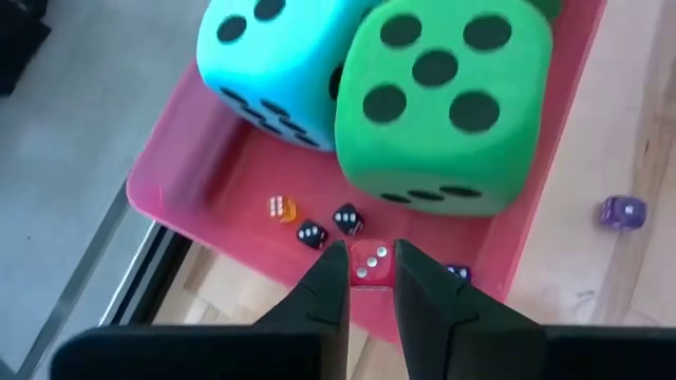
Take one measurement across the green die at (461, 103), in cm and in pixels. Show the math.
Actual span ≈ 7.4 cm
Opposite edges: (340, 84), (540, 116)
Span in the image = √((540 - 340)² + (116 - 84)²) = 203 px
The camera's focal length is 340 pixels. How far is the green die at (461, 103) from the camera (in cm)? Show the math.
Distance = focal length · actual span / span in the image = 340 · 7.4 / 203 = 12.4 cm
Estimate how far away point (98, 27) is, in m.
1.83
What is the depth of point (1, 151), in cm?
175.1
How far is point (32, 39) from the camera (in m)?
1.90
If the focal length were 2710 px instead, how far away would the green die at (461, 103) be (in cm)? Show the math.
Distance = focal length · actual span / span in the image = 2710 · 7.4 / 203 = 98.8 cm
